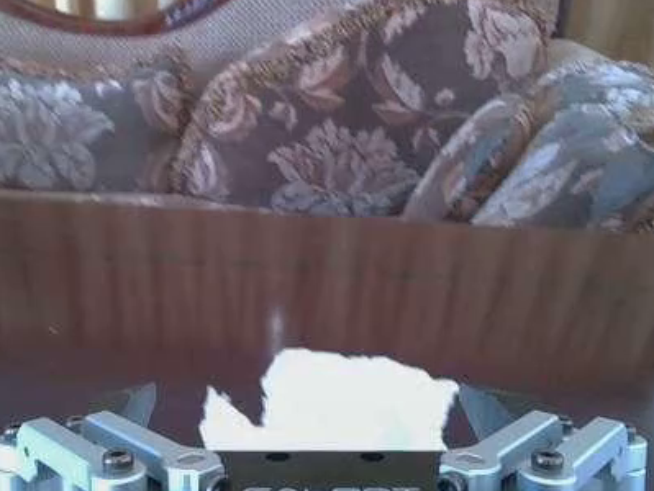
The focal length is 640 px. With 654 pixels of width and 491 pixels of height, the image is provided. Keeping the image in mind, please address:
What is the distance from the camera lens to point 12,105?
50.93 inches

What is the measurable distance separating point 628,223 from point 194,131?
2.801 ft

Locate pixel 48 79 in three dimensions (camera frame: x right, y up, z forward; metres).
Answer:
(-0.594, 0.355, 1.325)

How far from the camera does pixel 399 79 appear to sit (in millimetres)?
1286

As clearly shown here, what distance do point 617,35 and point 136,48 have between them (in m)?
1.502

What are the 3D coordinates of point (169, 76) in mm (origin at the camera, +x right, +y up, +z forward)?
(-338, 364, 1356)

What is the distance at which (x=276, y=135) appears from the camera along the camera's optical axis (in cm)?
129.3

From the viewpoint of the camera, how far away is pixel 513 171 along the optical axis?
0.989 meters

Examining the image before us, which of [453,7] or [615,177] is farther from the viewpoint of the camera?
[453,7]

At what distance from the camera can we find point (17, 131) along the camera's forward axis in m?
1.300

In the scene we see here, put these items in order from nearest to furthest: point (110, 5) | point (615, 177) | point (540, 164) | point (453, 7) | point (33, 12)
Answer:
point (615, 177) < point (540, 164) < point (453, 7) < point (33, 12) < point (110, 5)

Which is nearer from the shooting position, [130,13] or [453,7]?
[453,7]

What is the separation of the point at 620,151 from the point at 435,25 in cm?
55.3

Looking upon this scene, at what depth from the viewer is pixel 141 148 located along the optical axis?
134.8cm

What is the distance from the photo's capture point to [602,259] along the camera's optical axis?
0.428 m

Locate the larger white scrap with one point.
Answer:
[327, 400]

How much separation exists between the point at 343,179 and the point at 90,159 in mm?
536

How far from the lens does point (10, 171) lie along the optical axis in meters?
1.319
